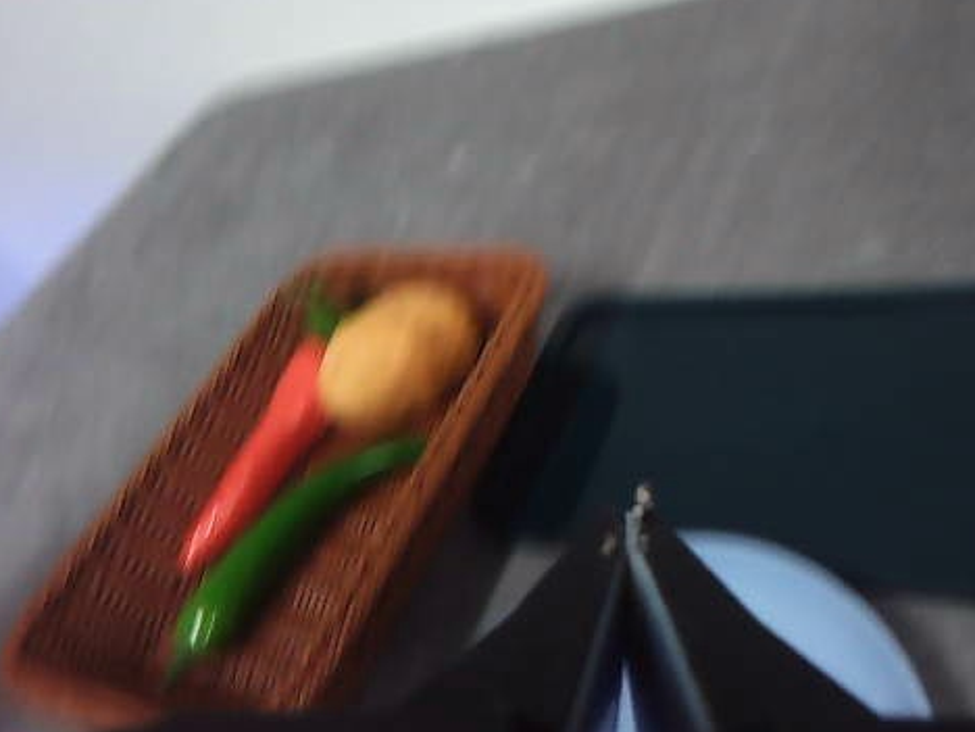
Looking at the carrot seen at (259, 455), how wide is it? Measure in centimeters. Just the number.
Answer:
2.9
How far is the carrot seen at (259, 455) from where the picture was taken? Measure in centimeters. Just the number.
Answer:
51.0
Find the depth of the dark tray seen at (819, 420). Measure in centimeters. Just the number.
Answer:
43.3
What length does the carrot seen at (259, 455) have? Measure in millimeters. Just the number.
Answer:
111
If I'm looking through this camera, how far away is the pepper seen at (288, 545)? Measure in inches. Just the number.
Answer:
18.5
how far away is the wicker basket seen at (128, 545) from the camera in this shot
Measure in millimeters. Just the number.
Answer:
485
